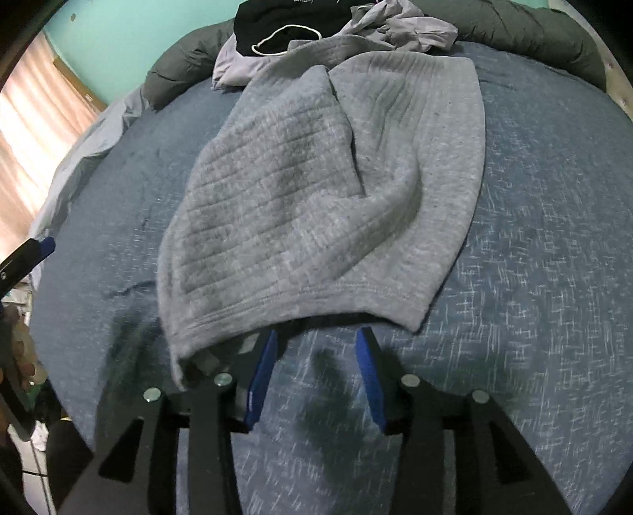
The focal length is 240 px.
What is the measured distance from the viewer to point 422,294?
0.145 metres

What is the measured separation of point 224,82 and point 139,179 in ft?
0.938

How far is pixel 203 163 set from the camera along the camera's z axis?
0.550 ft

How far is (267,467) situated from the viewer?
0.395 feet

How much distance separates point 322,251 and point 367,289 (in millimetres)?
38

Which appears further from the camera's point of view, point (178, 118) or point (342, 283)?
point (178, 118)

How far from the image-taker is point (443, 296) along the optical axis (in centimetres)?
14.8

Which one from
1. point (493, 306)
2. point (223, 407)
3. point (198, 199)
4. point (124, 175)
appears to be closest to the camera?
point (223, 407)

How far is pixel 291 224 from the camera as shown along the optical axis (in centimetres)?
16.8

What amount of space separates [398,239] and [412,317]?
0.187ft

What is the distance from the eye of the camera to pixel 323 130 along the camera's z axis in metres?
0.171

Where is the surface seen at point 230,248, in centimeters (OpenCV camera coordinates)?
(-5.9, -1.6, 16.4)

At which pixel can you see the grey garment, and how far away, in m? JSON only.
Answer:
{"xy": [317, 198], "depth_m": 0.171}

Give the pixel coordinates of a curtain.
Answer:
[32,119]

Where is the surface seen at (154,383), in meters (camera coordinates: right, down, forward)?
(-0.155, 0.109, 0.180)

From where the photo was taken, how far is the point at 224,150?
0.169m

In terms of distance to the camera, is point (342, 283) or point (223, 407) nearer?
point (223, 407)

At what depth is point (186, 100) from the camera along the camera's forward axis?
565 millimetres

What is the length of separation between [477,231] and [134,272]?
38.7 centimetres
